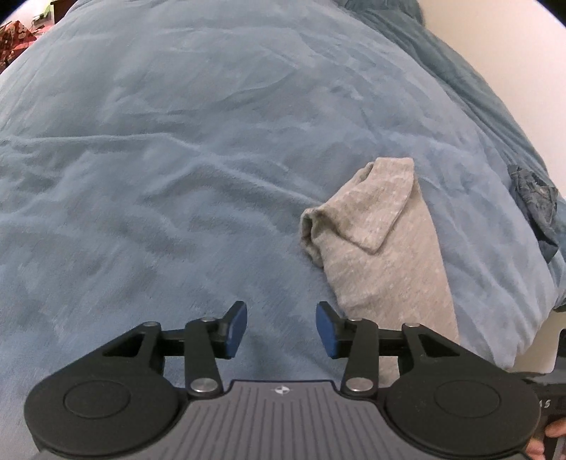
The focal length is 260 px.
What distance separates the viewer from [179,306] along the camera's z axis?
0.552 feet

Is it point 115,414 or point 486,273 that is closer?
point 115,414

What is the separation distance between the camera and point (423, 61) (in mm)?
713

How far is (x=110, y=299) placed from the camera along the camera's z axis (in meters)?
0.156

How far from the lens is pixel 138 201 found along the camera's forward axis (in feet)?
0.613

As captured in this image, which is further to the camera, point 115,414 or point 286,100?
point 286,100

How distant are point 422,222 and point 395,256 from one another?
4.7 cm

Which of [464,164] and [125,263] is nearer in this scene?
[125,263]

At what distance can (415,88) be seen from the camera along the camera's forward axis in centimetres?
34.5

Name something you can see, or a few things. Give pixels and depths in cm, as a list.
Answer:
- blue blanket [177,159]: 21.2 cm
- grey garment [382,241]: 18.6 cm

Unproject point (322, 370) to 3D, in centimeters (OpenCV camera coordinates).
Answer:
(2.6, 9.0, 16.9)

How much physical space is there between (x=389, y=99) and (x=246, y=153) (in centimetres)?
23.8

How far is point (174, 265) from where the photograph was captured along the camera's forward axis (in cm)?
17.9

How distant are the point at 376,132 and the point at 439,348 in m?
0.277

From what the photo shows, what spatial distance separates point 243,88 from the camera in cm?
26.3

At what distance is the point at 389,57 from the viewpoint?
1.228ft

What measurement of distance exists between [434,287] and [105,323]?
243 mm

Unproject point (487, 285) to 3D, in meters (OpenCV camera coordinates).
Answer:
(0.230, 0.048, 0.231)
